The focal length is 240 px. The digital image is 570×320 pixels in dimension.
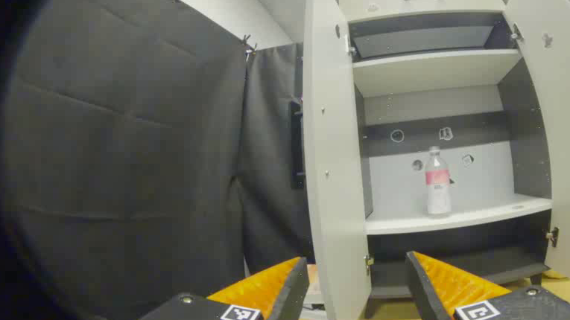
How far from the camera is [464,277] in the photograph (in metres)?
0.09

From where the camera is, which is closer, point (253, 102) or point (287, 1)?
point (253, 102)

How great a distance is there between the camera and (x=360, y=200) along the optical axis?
52.9 centimetres

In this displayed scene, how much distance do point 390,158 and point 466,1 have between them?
65.9 centimetres

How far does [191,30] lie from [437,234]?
1.50 m

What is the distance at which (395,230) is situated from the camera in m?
0.50

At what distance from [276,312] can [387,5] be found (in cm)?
80.2

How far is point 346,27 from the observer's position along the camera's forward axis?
568 mm

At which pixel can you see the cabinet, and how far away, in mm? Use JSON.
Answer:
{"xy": [422, 3], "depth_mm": 466}

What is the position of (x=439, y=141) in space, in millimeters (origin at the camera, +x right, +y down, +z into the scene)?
(521, -63, 682)

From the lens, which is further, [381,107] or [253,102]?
[253,102]

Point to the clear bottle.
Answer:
(437, 181)

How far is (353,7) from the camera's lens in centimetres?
58.2

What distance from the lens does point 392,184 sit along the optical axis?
76.0 centimetres

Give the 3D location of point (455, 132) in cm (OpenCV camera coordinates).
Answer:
(57.5, -9.7, 65.4)

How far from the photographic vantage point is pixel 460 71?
1.732 ft

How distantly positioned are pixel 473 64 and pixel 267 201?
1102mm

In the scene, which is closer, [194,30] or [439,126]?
[439,126]

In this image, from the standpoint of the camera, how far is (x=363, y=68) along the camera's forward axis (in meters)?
0.59
